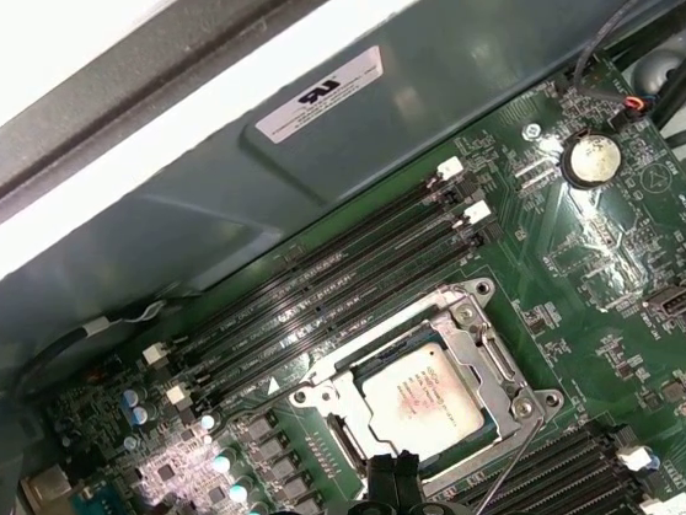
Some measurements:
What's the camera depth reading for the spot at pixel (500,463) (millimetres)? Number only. 205
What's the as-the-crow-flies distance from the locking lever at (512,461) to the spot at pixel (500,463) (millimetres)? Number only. 7
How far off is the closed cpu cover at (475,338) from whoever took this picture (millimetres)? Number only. 202
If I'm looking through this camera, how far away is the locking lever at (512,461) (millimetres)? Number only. 200
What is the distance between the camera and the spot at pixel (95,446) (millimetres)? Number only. 230
